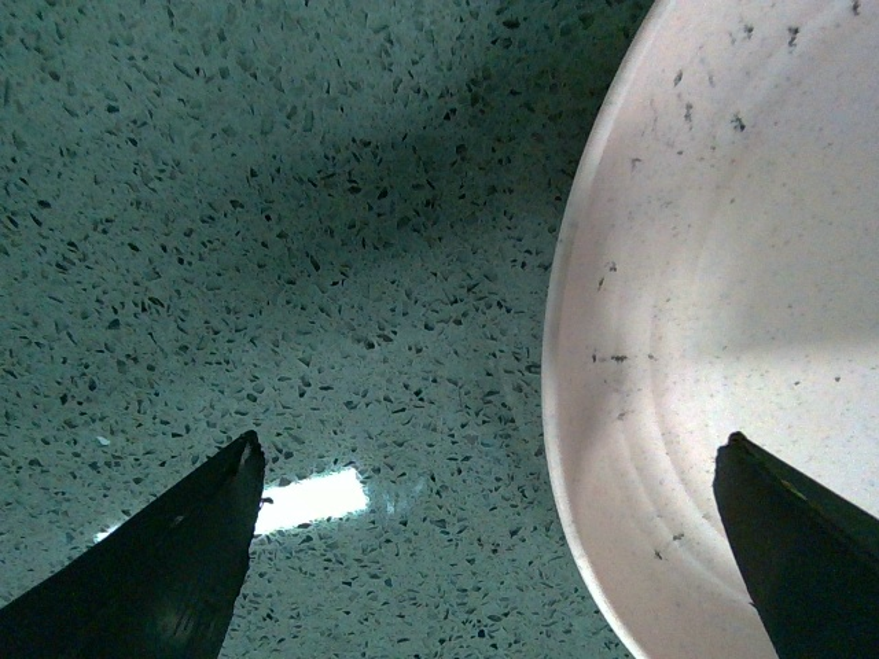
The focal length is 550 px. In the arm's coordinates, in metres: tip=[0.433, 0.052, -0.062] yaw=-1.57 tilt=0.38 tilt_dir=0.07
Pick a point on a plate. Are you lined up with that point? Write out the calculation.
Plate: at (712, 308)
Where the gripper would land: (478, 410)
Gap right in the image: about 0.052 m
Gap up in the image: about 0.026 m
Image right, in the arm's axes = (cos(yaw), sin(yaw)) = (cos(-1.57), sin(-1.57)) = (0.001, -1.000)
Image up, in the arm's axes = (-sin(yaw), cos(yaw)) = (1.000, 0.001)
Move = gap right * image right + gap up * image up = 0.052 * (0.001, -1.000) + 0.026 * (1.000, 0.001) = (0.026, -0.052) m
New position = tip + move = (0.433, 0.052) + (0.026, -0.052) = (0.459, 0.000) m
Distance to move = sqrt(0.026^2 + (-0.052)^2) = 0.058 m
Lined up (within 0.02 m)? 0.058 >= 0.02, so no
